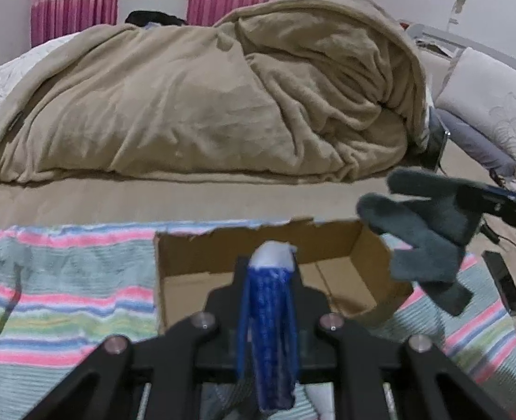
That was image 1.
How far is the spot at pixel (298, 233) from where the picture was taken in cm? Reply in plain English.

The spot at pixel (298, 233) has a depth from the camera of 33.2cm.

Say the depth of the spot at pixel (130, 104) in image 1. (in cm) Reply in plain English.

The spot at pixel (130, 104) in image 1 is at a depth of 43.1cm.

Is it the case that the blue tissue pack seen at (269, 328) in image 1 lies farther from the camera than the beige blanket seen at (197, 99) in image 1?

no

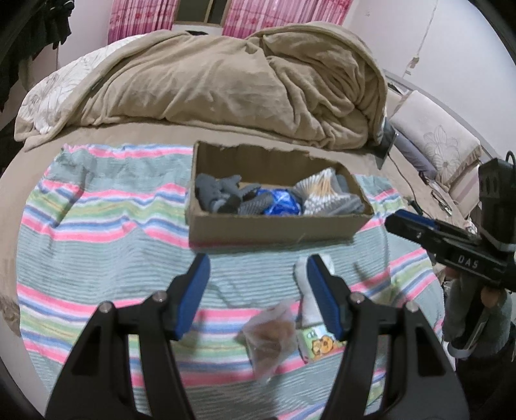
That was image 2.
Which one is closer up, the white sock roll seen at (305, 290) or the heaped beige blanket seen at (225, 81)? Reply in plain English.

Weighing the white sock roll seen at (305, 290) against the heaped beige blanket seen at (225, 81) for camera distance, the nearer is the white sock roll.

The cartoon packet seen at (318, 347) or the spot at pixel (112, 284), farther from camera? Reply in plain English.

Measured from the camera, the farther of the cartoon packet seen at (318, 347) and the spot at pixel (112, 284) is the cartoon packet seen at (318, 347).

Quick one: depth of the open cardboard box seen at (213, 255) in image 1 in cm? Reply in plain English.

From the lens, the open cardboard box seen at (213, 255) in image 1 is about 31.4cm away.

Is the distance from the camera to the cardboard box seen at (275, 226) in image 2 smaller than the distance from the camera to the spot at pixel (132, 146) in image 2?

yes

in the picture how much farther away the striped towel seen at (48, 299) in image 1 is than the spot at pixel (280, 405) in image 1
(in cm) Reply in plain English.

The range offset of the striped towel seen at (48, 299) in image 1 beyond the spot at pixel (280, 405) in image 1 is 16.2cm.

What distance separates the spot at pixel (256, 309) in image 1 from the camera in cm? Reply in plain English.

The depth at the spot at pixel (256, 309) in image 1 is 11.1cm.

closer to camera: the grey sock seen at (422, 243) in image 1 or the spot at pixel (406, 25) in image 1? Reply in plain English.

Of the grey sock seen at (422, 243) in image 1 and the spot at pixel (406, 25) in image 1, nearest the camera position is the grey sock seen at (422, 243) in image 1.

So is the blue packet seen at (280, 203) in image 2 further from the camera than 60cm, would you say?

no

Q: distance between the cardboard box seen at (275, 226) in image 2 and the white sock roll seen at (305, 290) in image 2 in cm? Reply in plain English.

The distance of the cardboard box seen at (275, 226) in image 2 from the white sock roll seen at (305, 290) in image 2 is about 9.1cm.

